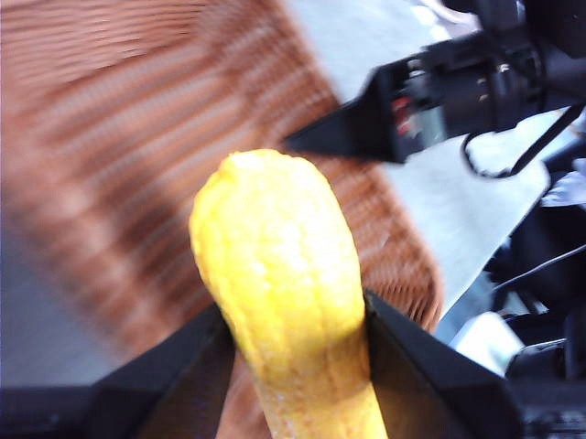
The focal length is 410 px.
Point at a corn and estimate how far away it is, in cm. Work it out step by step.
Location: (279, 293)
Edges: (224, 317), (360, 283)
Span in pixels = sqrt((360 - 224)^2 + (317 - 283)^2) = 140 px
Real span: about 4.3 cm
Depth = focal length * real span / span in pixels = 410 * 4.3 / 140 = 12.6 cm
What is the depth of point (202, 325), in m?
0.124
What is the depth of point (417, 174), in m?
0.478
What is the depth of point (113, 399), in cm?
8.4
